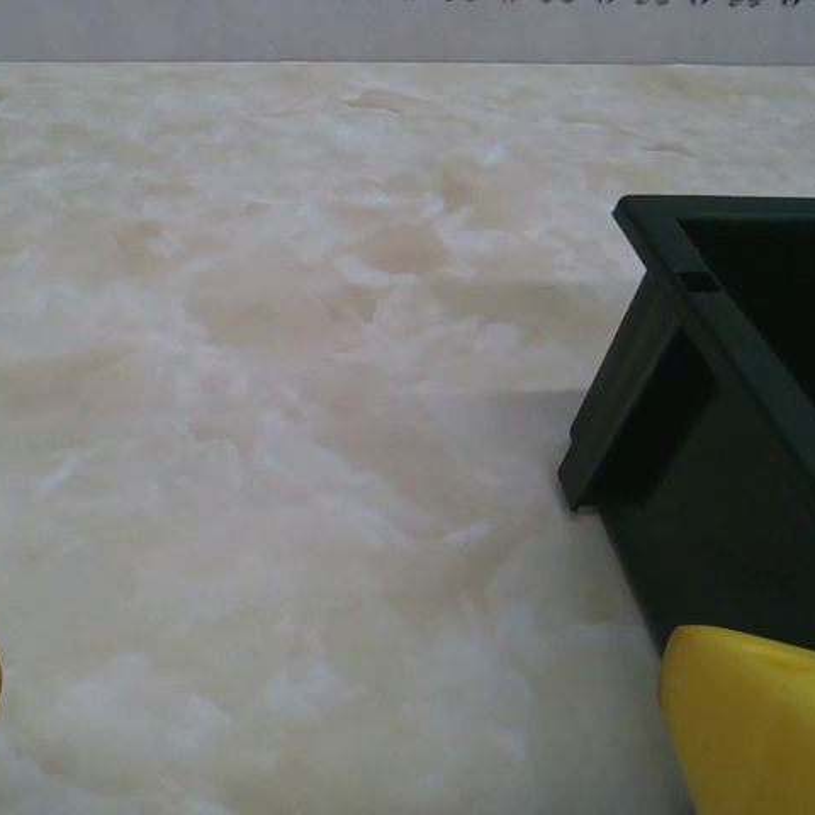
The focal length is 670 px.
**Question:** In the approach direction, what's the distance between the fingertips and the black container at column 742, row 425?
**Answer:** Projected onto the approach axis, the distance from the fingertips to the black container at column 742, row 425 comes to 44 mm.

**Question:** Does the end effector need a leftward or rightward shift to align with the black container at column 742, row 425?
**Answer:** Relative to the gripper, the black container at column 742, row 425 is on the right.

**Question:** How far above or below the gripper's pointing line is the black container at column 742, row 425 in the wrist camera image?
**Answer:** In tool coordinates, the vertical delta from the gripper's pointing axis to the black container at column 742, row 425 is 14 mm up.

